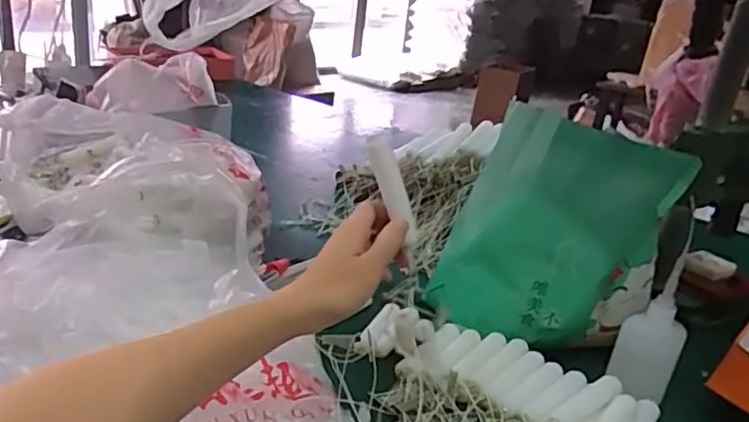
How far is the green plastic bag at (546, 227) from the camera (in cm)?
62.3
